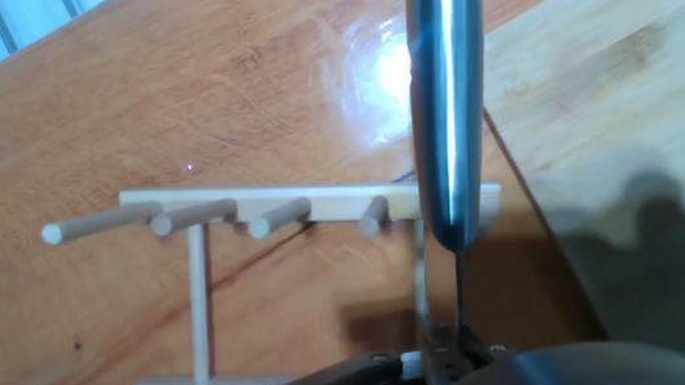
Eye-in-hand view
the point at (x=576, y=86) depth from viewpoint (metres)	0.298
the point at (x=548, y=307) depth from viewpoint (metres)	0.325
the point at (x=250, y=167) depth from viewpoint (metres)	0.339
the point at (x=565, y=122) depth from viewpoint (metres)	0.300
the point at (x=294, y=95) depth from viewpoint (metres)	0.333
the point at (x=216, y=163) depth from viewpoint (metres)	0.342
